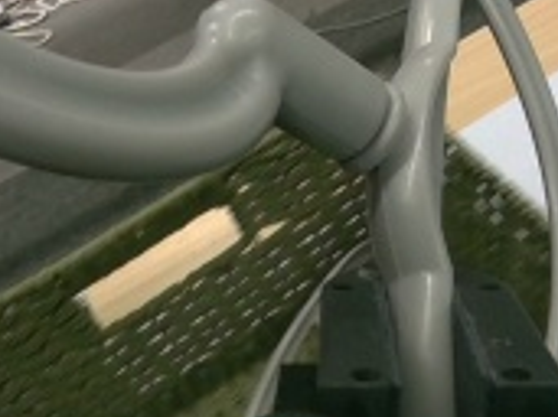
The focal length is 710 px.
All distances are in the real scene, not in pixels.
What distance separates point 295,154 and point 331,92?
0.825 feet

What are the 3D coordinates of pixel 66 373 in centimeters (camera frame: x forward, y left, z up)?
(35.3, 10.4, -8.2)

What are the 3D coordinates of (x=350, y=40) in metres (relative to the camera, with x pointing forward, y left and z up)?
(1.651, -0.169, 0.381)

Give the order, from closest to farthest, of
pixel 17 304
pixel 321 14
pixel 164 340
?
pixel 17 304, pixel 164 340, pixel 321 14

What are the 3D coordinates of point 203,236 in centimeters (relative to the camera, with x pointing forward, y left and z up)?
(45.9, 4.7, -1.9)

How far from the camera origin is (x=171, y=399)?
1.277 feet

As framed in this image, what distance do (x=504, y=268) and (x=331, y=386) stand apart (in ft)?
0.793

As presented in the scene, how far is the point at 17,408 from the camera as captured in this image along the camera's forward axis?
0.350 metres

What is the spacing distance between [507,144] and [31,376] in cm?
30.3

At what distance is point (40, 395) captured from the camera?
1.159ft

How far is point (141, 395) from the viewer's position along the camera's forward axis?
0.388 meters

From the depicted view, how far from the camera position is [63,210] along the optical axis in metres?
1.653

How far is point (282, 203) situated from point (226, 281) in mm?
51

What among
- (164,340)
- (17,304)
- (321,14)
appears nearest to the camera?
(17,304)

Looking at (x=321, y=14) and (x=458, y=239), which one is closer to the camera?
(x=458, y=239)

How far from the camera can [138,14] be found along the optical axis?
197.5cm

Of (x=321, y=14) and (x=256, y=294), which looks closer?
(x=256, y=294)

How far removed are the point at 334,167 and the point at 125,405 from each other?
0.172 m

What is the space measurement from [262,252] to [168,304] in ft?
0.179

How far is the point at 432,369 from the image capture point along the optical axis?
89mm

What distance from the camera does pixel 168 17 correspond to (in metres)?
1.920

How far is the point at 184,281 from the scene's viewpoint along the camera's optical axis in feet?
1.170

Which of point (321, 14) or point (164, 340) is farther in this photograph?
point (321, 14)
